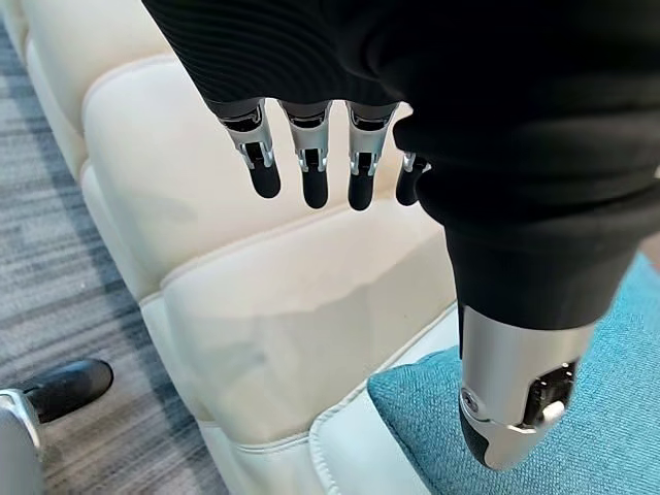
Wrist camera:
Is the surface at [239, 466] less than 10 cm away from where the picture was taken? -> Nope
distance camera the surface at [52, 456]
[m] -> 0.451 m
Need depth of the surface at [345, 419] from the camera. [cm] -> 27.4 cm
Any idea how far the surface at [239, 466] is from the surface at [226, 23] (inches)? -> 13.5 in
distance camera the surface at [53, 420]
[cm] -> 45.1 cm
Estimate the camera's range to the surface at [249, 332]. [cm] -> 26.4 cm
